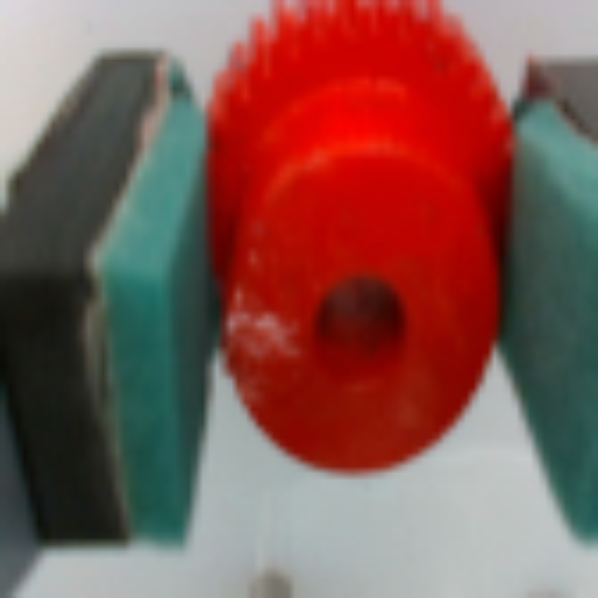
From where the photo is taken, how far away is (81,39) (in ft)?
0.700

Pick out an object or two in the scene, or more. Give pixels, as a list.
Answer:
- red gear (359, 266)
